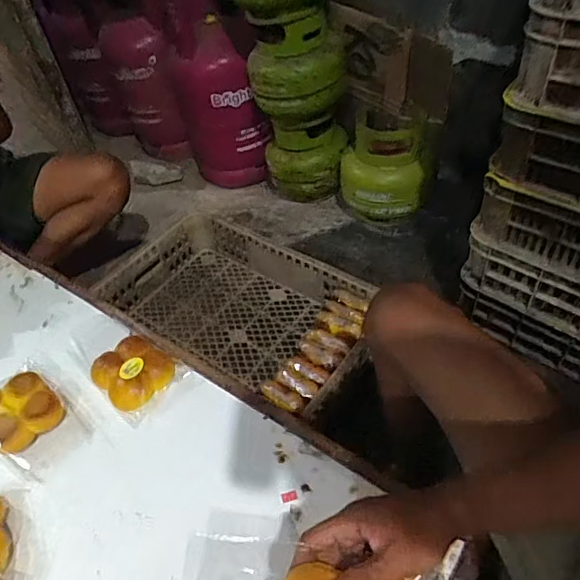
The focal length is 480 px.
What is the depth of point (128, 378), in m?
0.755
